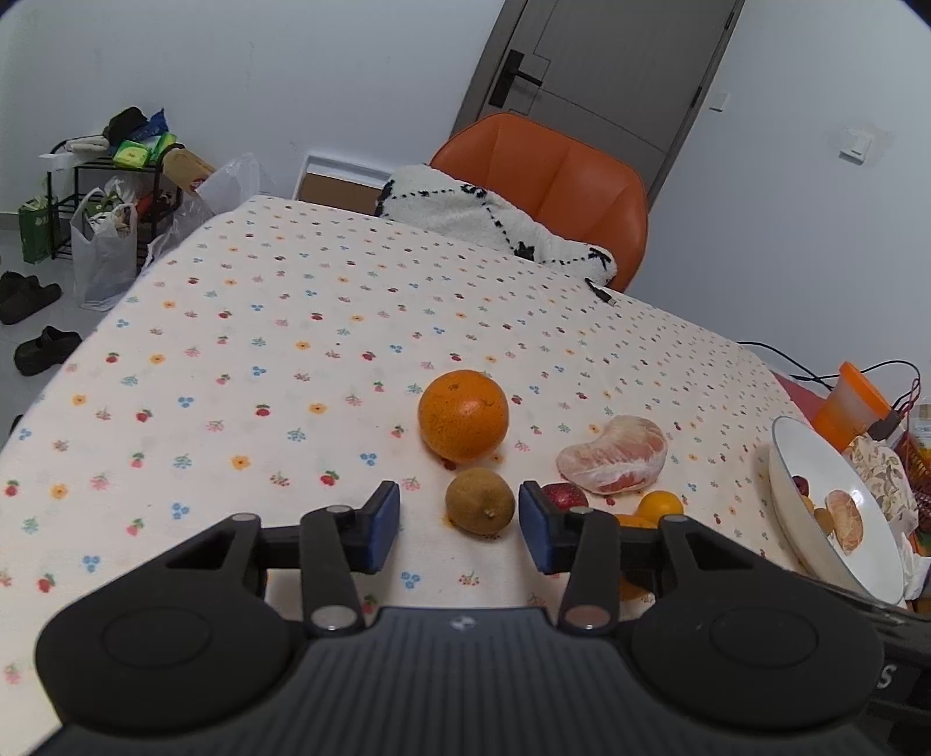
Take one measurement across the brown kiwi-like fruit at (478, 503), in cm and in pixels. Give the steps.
Actual size ~ 2.5 cm
Opposite edges: (466, 530), (494, 473)
Size in the image = sqrt((494 - 466)**2 + (530 - 473)**2) = 64 px
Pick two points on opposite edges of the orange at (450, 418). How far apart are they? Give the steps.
Actual size ~ 3.9 cm
Opposite edges: (419, 426), (507, 406)
Size in the image = sqrt((507 - 419)**2 + (426 - 406)**2) = 90 px
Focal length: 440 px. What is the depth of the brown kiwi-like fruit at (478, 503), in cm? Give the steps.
Depth = focal length * actual size / size in the image = 440 * 2.5 / 64 = 17.2 cm
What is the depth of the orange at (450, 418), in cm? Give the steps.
Depth = focal length * actual size / size in the image = 440 * 3.9 / 90 = 19.1 cm
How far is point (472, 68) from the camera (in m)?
1.215
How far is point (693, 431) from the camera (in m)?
0.302
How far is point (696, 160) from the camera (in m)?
1.329
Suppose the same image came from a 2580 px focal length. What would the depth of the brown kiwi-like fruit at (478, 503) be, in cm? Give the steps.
Depth = focal length * actual size / size in the image = 2580 * 2.5 / 64 = 100.8 cm
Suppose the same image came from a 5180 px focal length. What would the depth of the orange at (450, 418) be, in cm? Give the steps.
Depth = focal length * actual size / size in the image = 5180 * 3.9 / 90 = 224.5 cm
